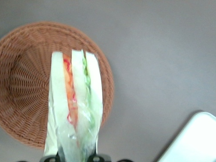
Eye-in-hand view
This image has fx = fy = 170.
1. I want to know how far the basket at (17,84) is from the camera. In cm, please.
The z-distance from the camera to the basket at (17,84) is 40.1 centimetres.
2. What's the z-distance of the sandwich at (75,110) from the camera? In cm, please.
The depth of the sandwich at (75,110) is 12.9 centimetres.
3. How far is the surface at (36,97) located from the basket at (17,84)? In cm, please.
In the real scene, the surface at (36,97) and the basket at (17,84) are separated by 5.6 centimetres, point to point.
